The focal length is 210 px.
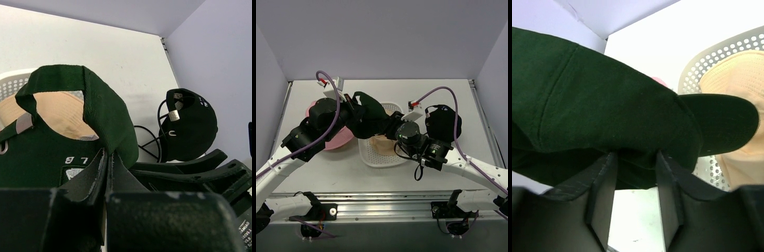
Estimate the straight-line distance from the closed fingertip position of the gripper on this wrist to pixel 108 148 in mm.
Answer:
16

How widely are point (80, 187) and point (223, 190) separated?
151 mm

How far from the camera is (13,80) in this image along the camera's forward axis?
0.417m

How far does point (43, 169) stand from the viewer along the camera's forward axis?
16.3 centimetres

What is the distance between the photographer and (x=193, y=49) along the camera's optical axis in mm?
839

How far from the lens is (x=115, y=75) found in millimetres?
680

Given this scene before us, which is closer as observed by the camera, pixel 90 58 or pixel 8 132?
pixel 8 132

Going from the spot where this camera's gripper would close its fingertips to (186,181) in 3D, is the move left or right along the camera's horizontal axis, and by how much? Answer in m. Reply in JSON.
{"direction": "right", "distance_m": 0.067}

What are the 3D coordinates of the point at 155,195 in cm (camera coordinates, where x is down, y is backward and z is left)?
(1.1, -3.3, -0.5)

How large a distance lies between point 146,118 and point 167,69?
28.2 centimetres

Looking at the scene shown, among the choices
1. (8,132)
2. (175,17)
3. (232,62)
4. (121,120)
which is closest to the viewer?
(121,120)

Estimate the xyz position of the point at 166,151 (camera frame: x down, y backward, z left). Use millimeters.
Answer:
(58, -477, -93)

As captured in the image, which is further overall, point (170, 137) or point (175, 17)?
point (175, 17)

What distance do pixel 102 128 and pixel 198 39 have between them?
0.820 m

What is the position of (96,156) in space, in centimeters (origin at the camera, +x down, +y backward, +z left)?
(1.8, -12.2, 1.8)

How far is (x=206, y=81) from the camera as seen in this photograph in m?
0.813

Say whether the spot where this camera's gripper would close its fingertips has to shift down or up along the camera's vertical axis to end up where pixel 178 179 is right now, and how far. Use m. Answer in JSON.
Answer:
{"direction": "down", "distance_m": 0.032}

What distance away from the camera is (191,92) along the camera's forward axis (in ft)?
1.516

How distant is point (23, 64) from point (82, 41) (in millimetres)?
214

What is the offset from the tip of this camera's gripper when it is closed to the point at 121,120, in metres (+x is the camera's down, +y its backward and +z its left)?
(-0.023, -0.007, -0.008)

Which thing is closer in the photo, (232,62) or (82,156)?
(82,156)

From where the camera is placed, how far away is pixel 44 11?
0.614 metres

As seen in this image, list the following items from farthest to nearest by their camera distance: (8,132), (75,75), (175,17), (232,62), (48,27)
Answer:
(175,17), (232,62), (48,27), (8,132), (75,75)

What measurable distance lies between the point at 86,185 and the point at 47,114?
367mm

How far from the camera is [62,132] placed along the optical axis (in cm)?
42.1

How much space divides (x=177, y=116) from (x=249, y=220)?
0.254 meters

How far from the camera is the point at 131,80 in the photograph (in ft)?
2.335
